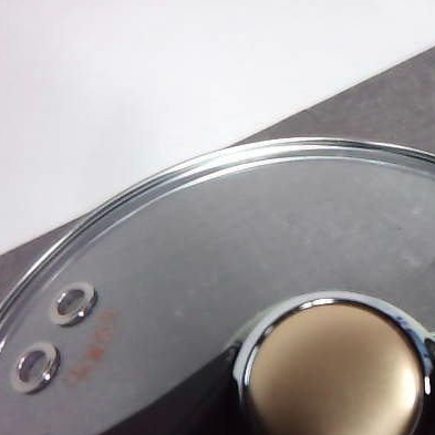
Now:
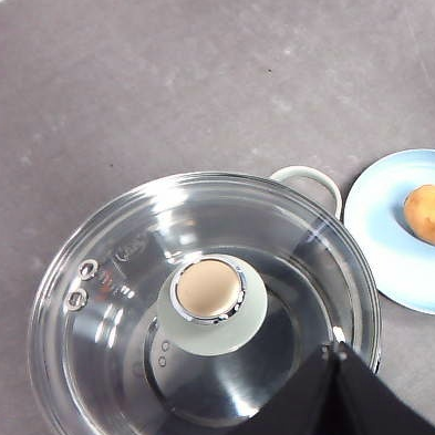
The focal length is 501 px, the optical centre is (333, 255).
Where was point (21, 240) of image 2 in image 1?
hidden
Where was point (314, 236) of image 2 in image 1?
out of view
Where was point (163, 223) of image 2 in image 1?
hidden
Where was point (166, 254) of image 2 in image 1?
hidden
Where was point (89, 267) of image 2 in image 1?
hidden
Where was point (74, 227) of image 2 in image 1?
hidden
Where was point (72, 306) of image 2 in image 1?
out of view
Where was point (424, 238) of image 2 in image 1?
out of view
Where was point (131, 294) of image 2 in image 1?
out of view
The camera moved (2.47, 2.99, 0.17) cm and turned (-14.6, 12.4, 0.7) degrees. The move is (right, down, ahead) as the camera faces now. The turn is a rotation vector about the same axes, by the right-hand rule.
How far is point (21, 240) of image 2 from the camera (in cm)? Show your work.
In image 1: hidden, so can't triangulate
Estimated depth ≈ 51.4 cm
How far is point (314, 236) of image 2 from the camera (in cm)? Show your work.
In image 1: out of view, so can't triangulate
Estimated depth ≈ 41.9 cm
